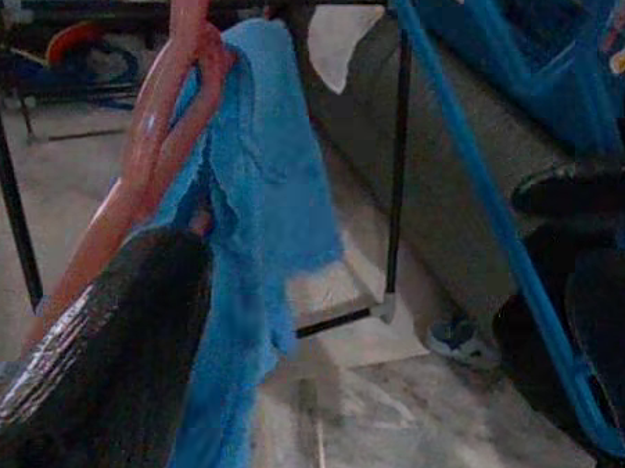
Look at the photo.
The image puts point (331,299) at a depth of 40.4 inches.
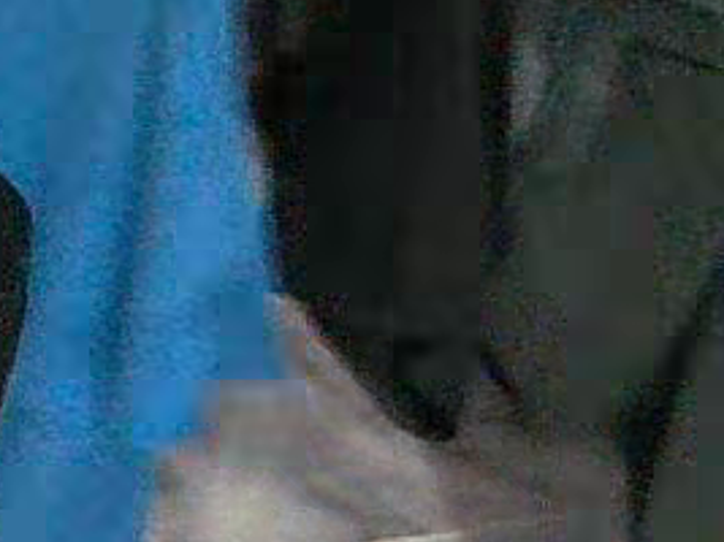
The image puts point (302,440) at a depth of 43.3 inches.
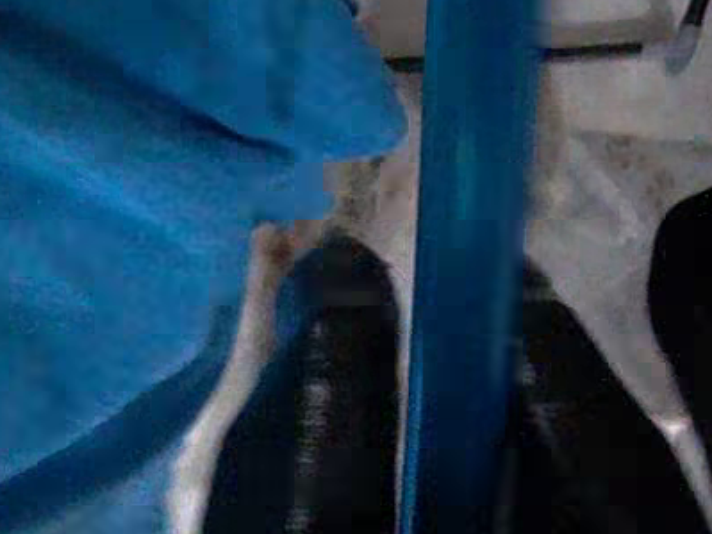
The image puts point (475,172) at a depth of 2.4 inches.
